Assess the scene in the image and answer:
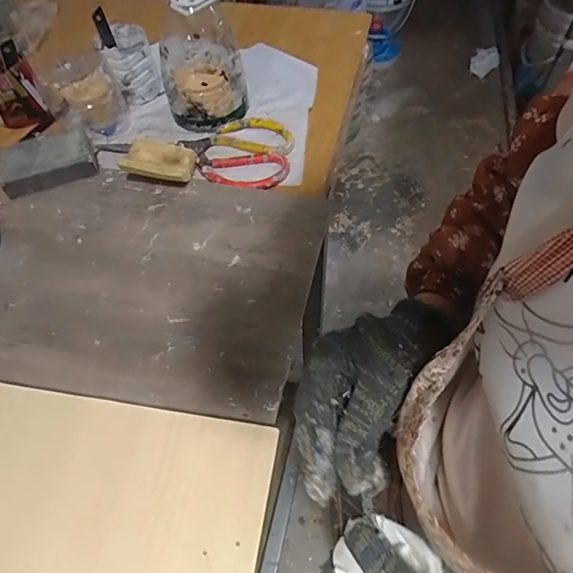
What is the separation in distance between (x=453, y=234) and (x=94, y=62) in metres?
0.45

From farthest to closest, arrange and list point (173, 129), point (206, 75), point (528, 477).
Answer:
point (173, 129) → point (206, 75) → point (528, 477)

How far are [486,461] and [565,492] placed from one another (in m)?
0.10

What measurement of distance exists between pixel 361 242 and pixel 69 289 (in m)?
1.22

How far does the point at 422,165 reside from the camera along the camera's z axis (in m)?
1.73

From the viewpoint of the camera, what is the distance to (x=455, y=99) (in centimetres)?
187.6

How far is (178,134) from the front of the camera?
53.7cm

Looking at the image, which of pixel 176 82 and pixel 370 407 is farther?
pixel 176 82

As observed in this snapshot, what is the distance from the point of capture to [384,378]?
10.16 inches

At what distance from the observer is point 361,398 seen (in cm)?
26.1

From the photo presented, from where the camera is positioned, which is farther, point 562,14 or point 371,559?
point 562,14

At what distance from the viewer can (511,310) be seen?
0.22 m

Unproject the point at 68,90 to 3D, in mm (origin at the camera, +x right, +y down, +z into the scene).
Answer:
(-251, -226, 495)

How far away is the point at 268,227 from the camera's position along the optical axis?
0.44 m

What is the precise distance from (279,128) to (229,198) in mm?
128

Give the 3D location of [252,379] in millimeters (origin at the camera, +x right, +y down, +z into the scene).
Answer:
(-28, 76, 352)

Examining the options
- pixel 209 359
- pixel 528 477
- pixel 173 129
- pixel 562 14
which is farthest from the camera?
pixel 562 14

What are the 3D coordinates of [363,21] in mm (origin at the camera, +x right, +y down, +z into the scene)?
(119, -412, 668)

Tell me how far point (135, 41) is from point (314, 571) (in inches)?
43.13

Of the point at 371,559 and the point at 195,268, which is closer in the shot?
the point at 371,559

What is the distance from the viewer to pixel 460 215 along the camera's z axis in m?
0.34

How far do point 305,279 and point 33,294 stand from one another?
0.26 m

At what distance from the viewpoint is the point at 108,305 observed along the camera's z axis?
39.6 centimetres
